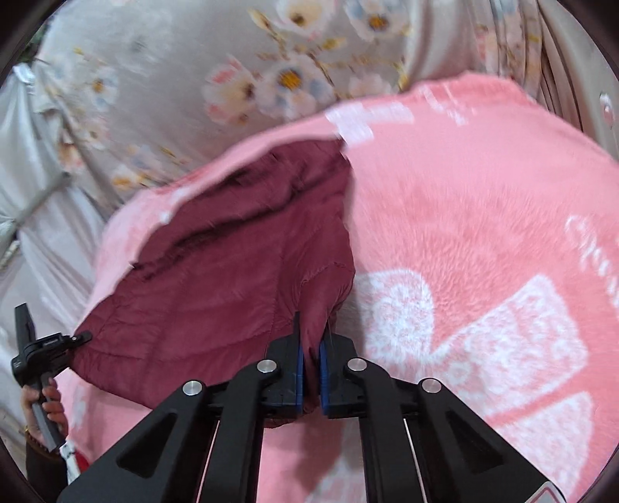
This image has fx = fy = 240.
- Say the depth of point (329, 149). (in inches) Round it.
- Maybe 16 in.
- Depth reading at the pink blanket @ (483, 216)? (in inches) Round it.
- The depth is 8 in.
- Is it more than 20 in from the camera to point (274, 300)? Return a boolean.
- False
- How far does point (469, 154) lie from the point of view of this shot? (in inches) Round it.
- 11 in, roughly.
